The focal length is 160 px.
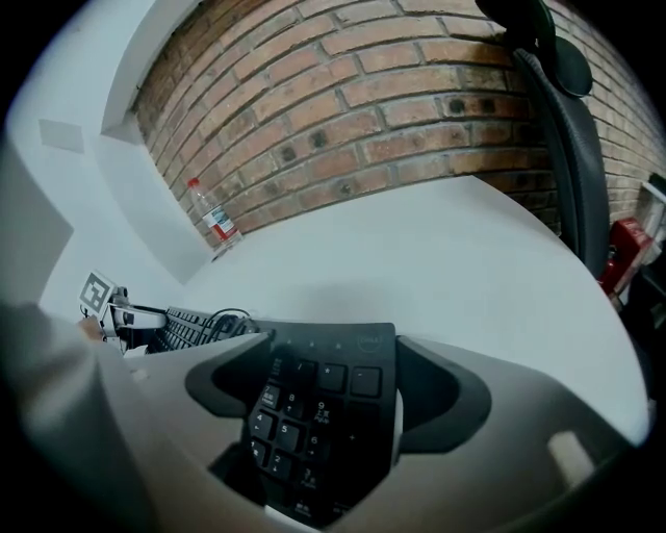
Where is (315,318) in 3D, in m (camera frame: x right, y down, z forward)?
(-0.017, 0.055, 0.149)

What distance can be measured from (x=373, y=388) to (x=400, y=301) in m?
0.08

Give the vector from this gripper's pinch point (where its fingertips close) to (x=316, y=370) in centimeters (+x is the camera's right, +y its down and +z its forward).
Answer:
(-0.3, 1.4, -2.0)

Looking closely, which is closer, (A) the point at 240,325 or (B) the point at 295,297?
(A) the point at 240,325

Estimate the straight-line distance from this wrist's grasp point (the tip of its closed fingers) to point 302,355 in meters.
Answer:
0.02

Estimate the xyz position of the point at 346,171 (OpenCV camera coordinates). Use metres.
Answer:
(0.028, -0.197, 0.314)

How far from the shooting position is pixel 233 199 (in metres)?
0.40

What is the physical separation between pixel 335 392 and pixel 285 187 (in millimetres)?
403

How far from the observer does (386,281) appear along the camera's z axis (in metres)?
0.15

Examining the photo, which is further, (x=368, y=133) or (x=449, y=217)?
(x=368, y=133)

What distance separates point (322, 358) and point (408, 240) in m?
0.16

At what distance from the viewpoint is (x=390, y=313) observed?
4.87 inches

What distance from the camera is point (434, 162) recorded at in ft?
0.86

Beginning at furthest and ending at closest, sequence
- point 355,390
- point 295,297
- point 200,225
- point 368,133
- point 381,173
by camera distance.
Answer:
point 200,225 > point 381,173 > point 368,133 > point 295,297 > point 355,390

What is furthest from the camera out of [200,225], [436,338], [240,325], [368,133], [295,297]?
[200,225]

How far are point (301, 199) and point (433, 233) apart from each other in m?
0.31

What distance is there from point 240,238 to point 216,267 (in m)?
0.11

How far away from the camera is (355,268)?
0.18 metres

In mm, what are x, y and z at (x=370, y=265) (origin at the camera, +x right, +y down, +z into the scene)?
(43, 4, 174)

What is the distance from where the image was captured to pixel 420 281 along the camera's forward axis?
0.13m

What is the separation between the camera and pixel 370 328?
0.10m

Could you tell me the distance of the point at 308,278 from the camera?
0.20 m

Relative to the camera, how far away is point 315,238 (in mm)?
268

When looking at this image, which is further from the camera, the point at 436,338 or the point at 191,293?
the point at 191,293

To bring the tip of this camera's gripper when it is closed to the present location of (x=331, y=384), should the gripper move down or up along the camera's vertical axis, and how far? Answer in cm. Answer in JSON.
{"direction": "down", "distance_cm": 1.8}

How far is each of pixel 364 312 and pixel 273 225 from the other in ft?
1.26

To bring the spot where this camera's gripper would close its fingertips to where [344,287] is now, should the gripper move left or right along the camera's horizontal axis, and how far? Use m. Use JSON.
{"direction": "right", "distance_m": 0.020}
